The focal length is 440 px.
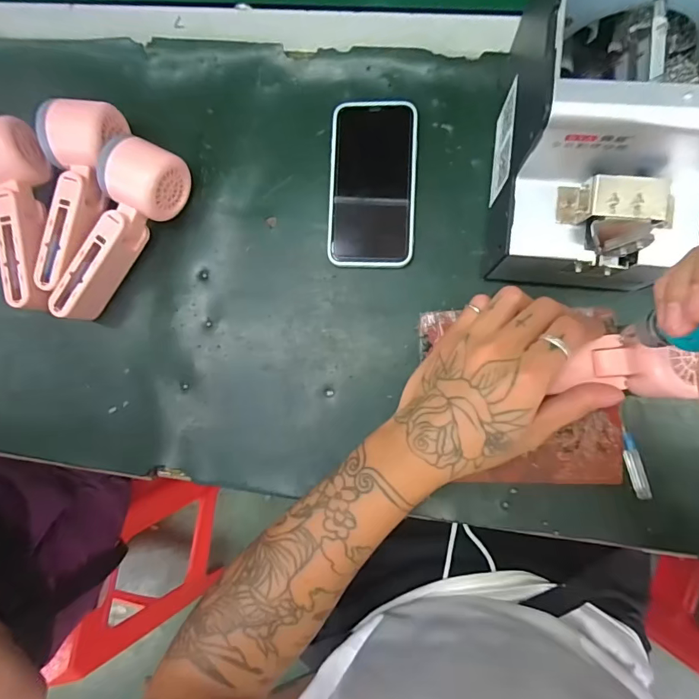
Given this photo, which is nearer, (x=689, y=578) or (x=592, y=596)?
(x=592, y=596)

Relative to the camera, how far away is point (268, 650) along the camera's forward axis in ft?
1.005

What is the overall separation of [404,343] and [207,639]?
265 millimetres

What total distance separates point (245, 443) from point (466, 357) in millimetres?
214

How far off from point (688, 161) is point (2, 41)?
602 millimetres

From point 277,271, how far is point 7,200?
0.766 ft

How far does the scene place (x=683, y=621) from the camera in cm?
83.7

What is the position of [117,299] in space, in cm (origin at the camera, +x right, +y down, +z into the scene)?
(-21.3, -4.6, 40.4)

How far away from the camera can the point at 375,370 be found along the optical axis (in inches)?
15.11

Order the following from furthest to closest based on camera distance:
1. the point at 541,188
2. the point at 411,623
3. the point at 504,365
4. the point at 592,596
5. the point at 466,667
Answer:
the point at 592,596
the point at 411,623
the point at 466,667
the point at 541,188
the point at 504,365

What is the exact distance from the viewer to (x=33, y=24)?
16.76 inches

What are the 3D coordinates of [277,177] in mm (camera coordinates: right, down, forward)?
(-66, -157, 400)

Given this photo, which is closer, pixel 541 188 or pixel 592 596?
pixel 541 188

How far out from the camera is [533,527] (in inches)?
14.54

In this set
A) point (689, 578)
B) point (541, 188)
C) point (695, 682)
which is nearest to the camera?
point (541, 188)

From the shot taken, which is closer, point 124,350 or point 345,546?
point 345,546

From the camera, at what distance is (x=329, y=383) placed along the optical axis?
388 mm

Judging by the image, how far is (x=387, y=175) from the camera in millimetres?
383

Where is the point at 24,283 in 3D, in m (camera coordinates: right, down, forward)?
(-0.278, -0.056, 0.377)

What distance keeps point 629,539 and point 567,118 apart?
32.0 cm

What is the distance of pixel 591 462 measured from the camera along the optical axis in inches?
12.62

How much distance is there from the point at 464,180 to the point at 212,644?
1.342ft

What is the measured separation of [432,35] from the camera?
15.14 inches
